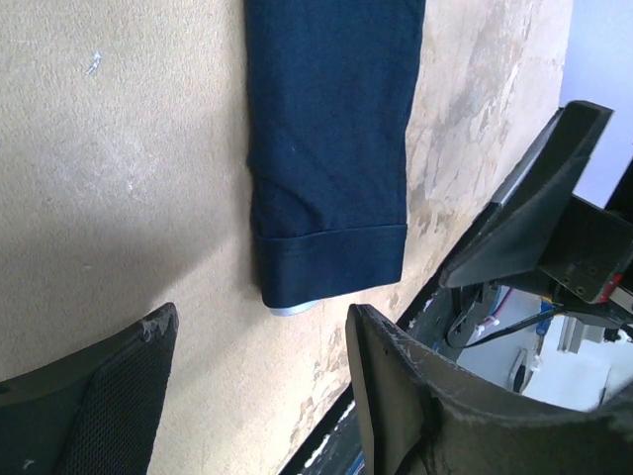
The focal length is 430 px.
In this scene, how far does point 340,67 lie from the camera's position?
0.175m

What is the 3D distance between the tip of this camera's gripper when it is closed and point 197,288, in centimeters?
3.8

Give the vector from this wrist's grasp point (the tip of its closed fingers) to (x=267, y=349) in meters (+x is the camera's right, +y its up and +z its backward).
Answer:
(-0.009, -0.030, -0.066)

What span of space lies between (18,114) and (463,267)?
214 mm

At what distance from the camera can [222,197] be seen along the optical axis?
167 millimetres

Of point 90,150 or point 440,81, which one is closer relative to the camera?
point 90,150

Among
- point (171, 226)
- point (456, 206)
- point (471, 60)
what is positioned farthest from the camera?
point (456, 206)

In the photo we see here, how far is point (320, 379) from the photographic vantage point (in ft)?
0.867

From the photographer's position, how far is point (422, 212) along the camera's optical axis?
324 millimetres

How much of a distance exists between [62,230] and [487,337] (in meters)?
0.492

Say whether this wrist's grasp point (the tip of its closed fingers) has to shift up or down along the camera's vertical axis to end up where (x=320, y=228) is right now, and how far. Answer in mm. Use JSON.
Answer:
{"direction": "up", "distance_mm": 31}

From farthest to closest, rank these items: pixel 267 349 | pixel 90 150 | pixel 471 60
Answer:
1. pixel 471 60
2. pixel 267 349
3. pixel 90 150

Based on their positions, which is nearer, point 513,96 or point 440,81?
point 440,81

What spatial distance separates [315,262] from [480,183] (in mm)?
282

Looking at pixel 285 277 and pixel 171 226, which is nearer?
pixel 171 226

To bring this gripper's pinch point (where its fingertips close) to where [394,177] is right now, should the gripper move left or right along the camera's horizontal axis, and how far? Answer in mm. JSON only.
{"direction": "right", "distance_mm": 54}

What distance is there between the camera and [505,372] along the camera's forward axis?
716 mm

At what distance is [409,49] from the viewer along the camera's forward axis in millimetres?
193

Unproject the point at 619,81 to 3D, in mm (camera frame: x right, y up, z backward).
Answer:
(390, 201, -567)

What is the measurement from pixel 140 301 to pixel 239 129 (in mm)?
75

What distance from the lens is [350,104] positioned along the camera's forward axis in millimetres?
183

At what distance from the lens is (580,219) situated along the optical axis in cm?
24.8

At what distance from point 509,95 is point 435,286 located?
20.2cm

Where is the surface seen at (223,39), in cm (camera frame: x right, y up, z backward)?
(-3.4, 7.1, -15.0)

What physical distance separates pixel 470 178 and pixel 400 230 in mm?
199

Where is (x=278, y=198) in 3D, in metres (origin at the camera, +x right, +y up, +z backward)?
(-0.016, 0.016, -0.171)

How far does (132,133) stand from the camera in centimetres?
13.1
